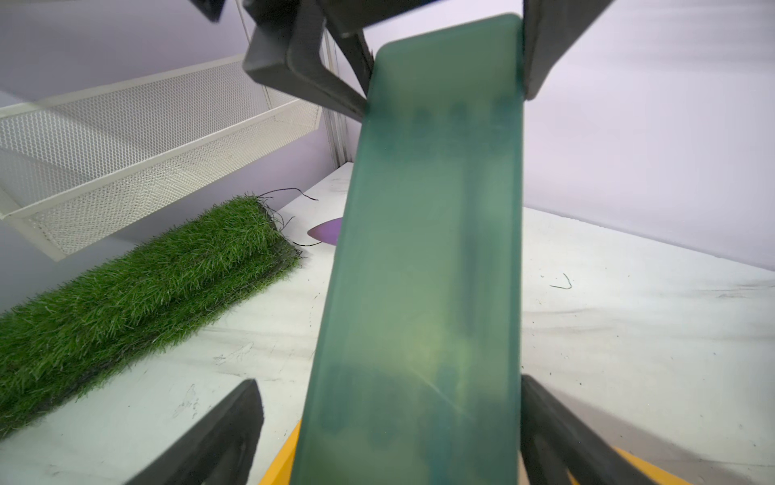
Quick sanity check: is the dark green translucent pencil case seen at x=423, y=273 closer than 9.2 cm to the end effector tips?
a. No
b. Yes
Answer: b. Yes
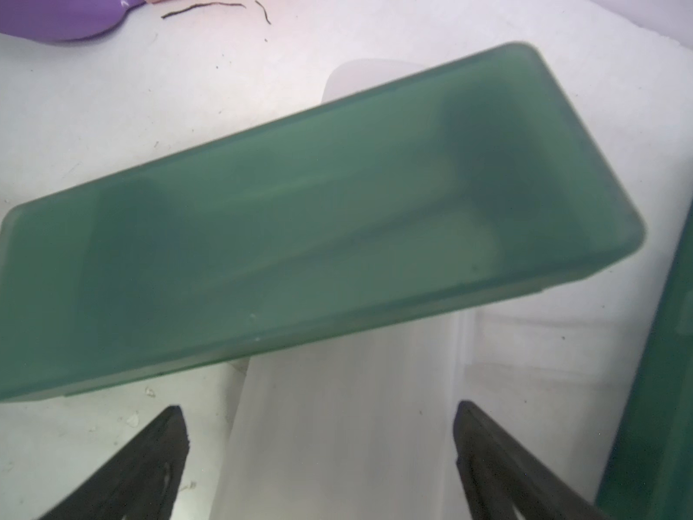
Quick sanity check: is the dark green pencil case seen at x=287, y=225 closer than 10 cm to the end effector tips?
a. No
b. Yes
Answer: b. Yes
